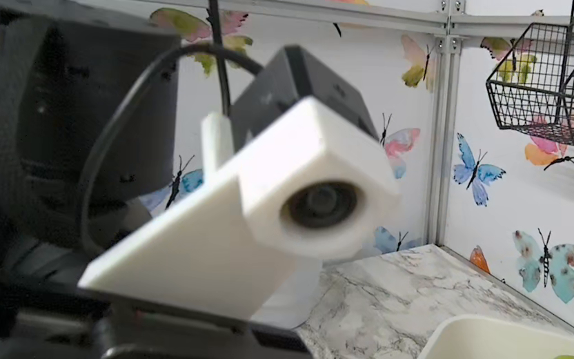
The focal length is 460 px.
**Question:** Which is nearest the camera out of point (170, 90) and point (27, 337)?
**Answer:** point (27, 337)

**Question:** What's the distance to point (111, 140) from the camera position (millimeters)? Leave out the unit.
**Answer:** 166

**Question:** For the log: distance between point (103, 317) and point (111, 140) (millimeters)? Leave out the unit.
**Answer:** 63

